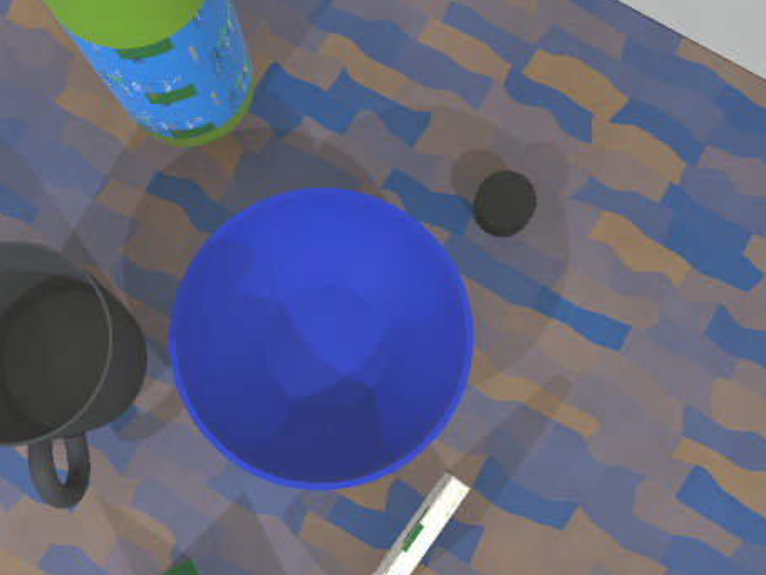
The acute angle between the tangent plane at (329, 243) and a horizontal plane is 50°.
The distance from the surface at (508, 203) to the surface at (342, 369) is 11.3 centimetres.
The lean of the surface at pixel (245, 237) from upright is 29°.
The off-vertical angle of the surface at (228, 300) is 39°.
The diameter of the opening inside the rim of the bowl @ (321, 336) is 12.8 centimetres.
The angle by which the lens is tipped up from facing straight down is 9°.
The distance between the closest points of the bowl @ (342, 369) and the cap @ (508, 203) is 4.0 centimetres.
